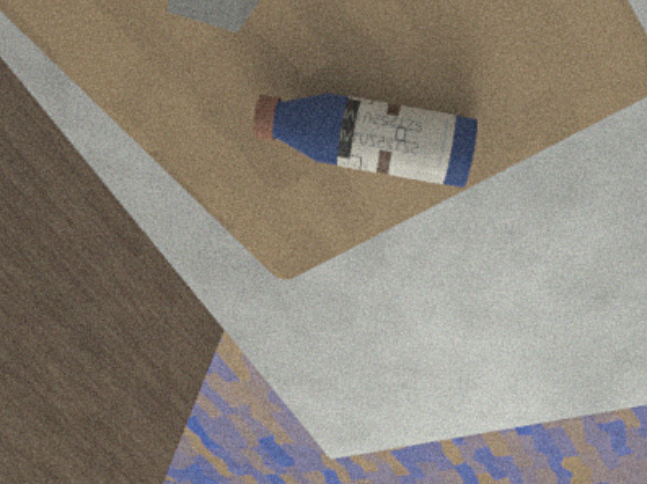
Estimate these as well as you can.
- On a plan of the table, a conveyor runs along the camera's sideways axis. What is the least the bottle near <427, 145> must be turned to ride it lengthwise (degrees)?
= 5
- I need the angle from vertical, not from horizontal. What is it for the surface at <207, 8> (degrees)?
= 90
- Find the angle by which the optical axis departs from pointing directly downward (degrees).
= 41
